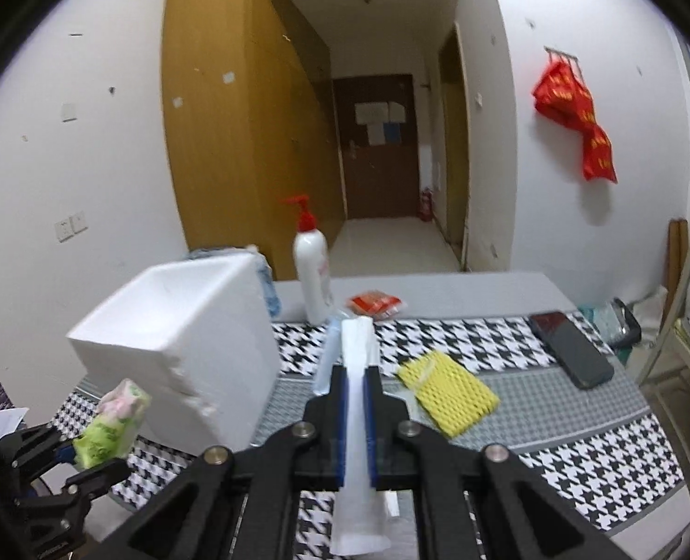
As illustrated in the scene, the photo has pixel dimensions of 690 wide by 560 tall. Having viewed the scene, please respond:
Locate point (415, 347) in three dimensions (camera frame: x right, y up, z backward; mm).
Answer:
(97, -92, -374)

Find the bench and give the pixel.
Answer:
(586, 443)

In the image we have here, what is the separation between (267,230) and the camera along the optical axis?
1.525 m

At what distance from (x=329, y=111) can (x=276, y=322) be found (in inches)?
131.03

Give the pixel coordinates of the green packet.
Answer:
[110,425]

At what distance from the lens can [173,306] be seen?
33.9 cm

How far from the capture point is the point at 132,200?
112.1 cm

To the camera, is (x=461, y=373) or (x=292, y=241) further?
(x=292, y=241)

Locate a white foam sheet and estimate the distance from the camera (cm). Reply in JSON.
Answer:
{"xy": [356, 402], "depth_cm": 10.7}

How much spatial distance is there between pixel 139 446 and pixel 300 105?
240.0cm

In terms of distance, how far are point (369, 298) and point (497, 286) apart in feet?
0.838

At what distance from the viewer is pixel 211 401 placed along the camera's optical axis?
0.203m

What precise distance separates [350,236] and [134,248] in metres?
2.483

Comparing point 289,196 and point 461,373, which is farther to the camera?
point 289,196

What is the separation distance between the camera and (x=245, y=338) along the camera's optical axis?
0.276 metres

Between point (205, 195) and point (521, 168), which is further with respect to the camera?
point (205, 195)

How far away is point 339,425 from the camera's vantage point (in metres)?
0.081

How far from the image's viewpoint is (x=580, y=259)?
1.154 meters

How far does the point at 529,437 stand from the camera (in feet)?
0.702

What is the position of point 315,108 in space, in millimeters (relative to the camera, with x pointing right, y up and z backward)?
(-296, 1701, -2435)
